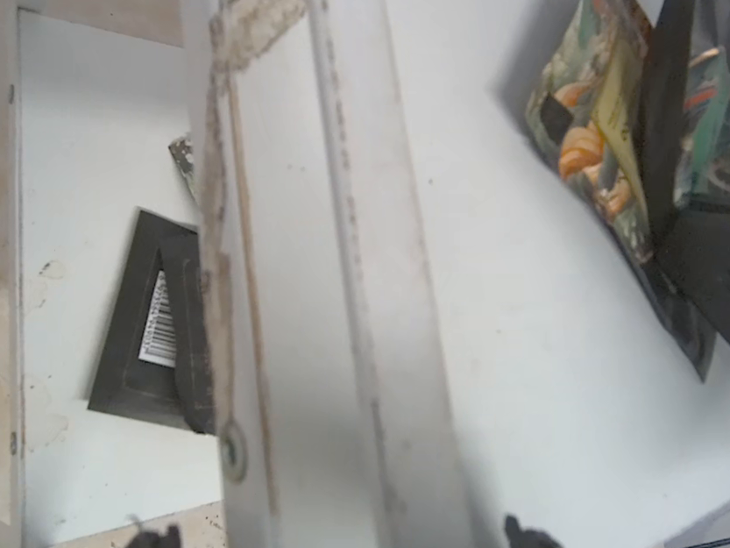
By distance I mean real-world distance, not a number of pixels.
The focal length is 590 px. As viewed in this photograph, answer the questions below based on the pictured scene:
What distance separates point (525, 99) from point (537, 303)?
4.4 cm

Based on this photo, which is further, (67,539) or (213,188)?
(67,539)

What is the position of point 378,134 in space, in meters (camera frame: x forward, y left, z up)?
(0.081, -0.002, 0.018)

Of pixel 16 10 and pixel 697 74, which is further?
pixel 16 10

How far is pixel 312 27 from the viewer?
0.268ft

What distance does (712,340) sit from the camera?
160 millimetres

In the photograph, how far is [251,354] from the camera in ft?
0.26

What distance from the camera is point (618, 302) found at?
0.14 m

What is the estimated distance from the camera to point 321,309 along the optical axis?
0.275ft

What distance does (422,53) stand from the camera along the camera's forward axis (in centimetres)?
11.5

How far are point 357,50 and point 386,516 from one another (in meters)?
0.06

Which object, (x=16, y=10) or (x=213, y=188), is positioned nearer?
(x=213, y=188)

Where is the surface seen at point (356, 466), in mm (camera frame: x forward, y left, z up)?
(83, 2, -24)

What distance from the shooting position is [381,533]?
0.241 ft

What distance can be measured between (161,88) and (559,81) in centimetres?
19.2

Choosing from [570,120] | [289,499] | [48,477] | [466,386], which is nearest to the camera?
[289,499]

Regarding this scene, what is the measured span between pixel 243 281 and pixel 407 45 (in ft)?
0.19

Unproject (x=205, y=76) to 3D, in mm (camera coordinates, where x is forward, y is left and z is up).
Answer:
(88, 25, 29)

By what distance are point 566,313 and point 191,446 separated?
6.80 inches

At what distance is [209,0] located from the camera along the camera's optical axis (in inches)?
3.41

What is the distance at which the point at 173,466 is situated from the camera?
9.37 inches

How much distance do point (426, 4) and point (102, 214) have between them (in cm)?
17.1

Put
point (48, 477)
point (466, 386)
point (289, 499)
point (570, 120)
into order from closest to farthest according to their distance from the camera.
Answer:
point (289, 499), point (466, 386), point (570, 120), point (48, 477)
